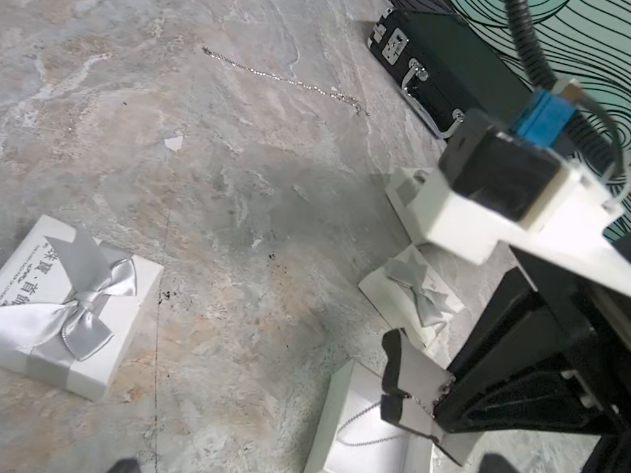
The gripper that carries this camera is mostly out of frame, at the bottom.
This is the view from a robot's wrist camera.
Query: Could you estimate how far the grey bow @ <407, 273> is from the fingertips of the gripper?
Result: 28.1 centimetres
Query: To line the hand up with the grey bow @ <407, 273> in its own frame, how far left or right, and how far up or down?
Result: right: 8.4 centimetres and down: 10.7 centimetres
